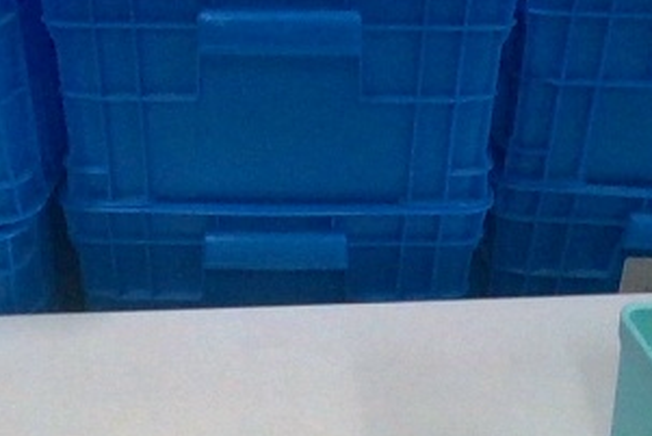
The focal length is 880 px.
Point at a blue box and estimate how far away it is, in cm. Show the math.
Position in the image: (306, 85)
Edge pixels: (57, 48), (501, 48)
Size in the image = 501 - 57 = 444 px
Actual size: about 28.9 cm
Distance from the camera = focal length * actual size / size in the image = 880 * 28.9 / 444 = 57.3 cm
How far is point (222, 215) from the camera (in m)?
0.62
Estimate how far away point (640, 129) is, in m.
0.64
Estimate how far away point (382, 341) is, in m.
0.57
